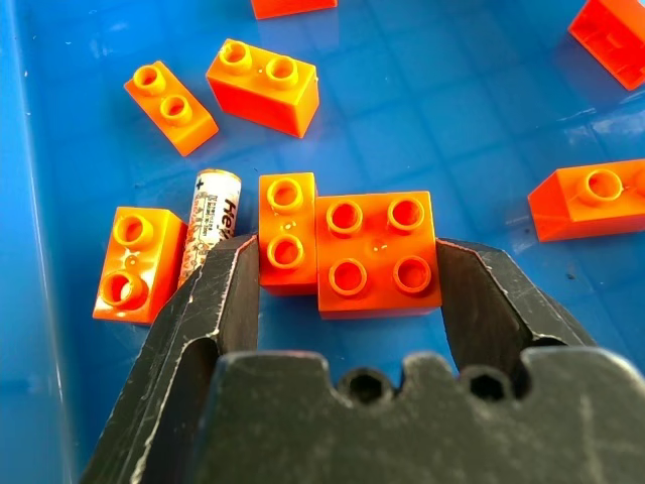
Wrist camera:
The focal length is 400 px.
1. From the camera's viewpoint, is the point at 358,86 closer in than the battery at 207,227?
No
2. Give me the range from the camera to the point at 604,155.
Roughly 12.5 centimeters
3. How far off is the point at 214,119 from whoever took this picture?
Roughly 13.6 centimeters
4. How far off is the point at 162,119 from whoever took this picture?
Roughly 12.6 centimeters
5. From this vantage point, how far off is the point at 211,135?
Roughly 13.4 centimeters
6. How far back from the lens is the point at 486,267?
Roughly 8.0 centimeters
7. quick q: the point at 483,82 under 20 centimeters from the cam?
Yes
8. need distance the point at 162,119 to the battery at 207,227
Roughly 4.3 centimeters
